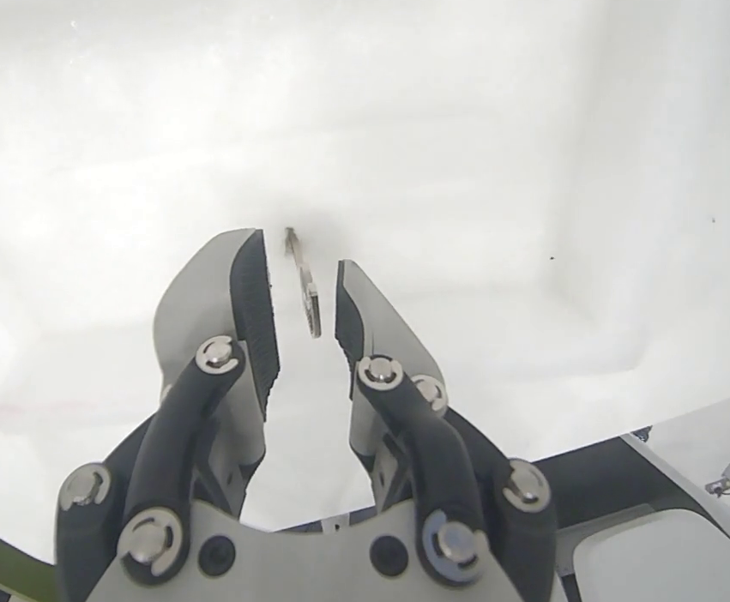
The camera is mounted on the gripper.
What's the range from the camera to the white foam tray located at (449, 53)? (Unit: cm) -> 12.1 cm.
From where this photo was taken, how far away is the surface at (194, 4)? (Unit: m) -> 0.099 m.
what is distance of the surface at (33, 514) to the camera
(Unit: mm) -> 255 mm.
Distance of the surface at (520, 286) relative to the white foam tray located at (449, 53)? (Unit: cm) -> 10.4 cm.
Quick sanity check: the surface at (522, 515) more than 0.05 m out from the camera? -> Yep.
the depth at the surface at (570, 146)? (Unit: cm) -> 14.5 cm.
